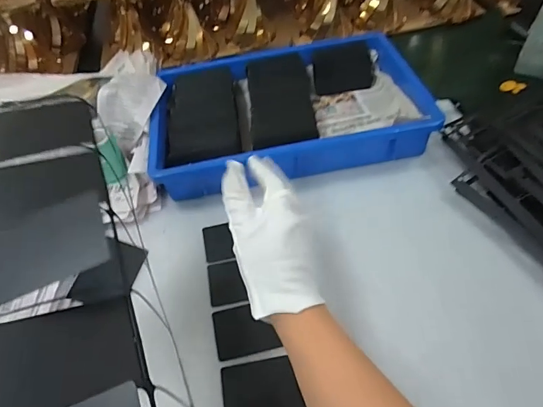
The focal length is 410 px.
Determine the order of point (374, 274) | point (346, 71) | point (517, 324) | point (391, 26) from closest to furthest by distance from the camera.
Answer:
point (517, 324)
point (374, 274)
point (346, 71)
point (391, 26)

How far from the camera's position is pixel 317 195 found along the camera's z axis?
518 mm

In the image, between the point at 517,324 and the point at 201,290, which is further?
the point at 201,290

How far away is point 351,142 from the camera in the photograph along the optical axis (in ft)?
1.691

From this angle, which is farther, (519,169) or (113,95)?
(113,95)

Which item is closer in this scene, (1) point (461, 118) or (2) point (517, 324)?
(2) point (517, 324)

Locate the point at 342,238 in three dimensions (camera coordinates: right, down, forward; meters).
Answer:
(0.081, 0.040, 0.475)

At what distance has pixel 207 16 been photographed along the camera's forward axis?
831 millimetres

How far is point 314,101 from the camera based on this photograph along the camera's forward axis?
0.643 m

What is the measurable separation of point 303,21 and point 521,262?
573 mm

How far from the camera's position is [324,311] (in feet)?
1.111

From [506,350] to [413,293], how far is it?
0.091 m

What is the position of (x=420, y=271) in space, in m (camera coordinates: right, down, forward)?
(0.155, 0.071, 0.436)

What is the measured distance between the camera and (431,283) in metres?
0.425

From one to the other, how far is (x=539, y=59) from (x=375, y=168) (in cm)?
31.8

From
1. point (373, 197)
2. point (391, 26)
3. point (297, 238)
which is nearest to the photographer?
point (297, 238)

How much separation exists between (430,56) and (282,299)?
60.5 centimetres

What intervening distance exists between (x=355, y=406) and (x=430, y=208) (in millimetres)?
258

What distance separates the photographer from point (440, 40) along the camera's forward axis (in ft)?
2.500

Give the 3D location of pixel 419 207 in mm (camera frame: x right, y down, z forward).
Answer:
(171, 4, 485)

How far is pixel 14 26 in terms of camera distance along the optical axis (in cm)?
68.5

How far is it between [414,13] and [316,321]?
2.226 ft

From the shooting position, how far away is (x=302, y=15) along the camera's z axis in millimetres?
793
